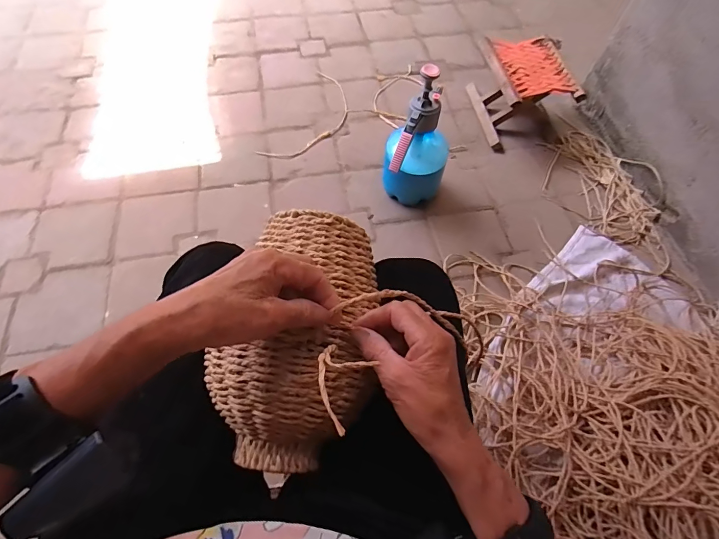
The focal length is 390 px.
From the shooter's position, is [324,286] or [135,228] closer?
[324,286]

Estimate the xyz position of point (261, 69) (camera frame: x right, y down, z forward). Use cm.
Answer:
(-34.5, -70.1, 136.0)

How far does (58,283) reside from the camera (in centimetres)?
93.8

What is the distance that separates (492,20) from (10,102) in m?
1.792

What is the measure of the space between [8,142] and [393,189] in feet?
3.797

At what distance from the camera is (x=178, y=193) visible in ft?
3.514

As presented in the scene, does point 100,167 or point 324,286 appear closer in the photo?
point 324,286

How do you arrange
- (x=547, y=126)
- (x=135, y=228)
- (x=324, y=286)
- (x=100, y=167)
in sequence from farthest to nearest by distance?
1. (x=547, y=126)
2. (x=100, y=167)
3. (x=135, y=228)
4. (x=324, y=286)

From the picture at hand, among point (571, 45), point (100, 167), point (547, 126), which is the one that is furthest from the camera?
point (571, 45)

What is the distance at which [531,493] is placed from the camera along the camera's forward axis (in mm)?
729

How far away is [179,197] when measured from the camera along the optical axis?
3.487 ft

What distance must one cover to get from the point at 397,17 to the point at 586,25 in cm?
71.5

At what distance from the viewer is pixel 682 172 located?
1.013 m

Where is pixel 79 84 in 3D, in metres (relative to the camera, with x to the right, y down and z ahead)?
(-0.929, -0.612, 1.287)

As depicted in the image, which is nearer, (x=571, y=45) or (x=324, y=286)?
(x=324, y=286)

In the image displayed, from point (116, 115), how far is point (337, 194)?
2.592 ft

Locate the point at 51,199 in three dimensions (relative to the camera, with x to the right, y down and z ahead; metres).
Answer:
(-0.835, -0.189, 1.054)

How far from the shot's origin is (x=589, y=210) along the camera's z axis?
1112 mm

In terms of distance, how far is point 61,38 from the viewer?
1.410 m

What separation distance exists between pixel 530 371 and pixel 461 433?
0.635 metres

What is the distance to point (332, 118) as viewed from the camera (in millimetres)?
1244

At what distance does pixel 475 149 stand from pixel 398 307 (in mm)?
1034

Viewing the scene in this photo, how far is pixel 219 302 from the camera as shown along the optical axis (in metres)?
0.253
